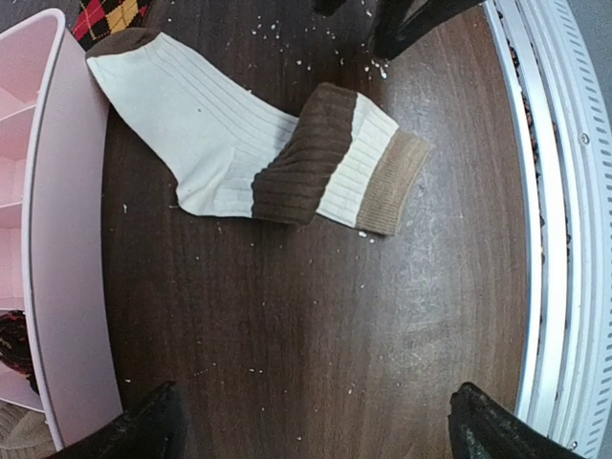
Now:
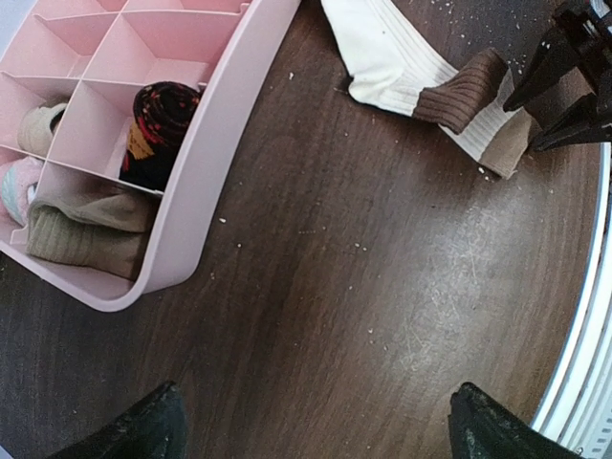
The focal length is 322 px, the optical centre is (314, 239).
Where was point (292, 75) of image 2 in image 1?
[125, 206]
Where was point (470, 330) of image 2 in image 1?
[404, 403]
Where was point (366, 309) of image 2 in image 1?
[286, 422]
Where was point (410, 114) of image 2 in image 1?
[250, 215]
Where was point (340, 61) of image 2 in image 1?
[166, 168]
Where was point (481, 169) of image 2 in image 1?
[362, 233]
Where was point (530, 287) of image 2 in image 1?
[461, 335]
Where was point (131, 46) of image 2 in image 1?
out of view
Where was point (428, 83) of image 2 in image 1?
[266, 157]
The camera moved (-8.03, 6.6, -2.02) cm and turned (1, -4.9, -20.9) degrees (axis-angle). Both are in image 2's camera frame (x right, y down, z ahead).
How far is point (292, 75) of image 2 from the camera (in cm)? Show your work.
Match in image 1: (125, 206)
Lens distortion: too large to triangulate
Estimated depth ≈ 22.6 cm
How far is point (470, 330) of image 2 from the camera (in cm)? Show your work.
Match in image 1: (404, 403)
Lens distortion: too large to triangulate
Estimated depth ≈ 20.6 cm
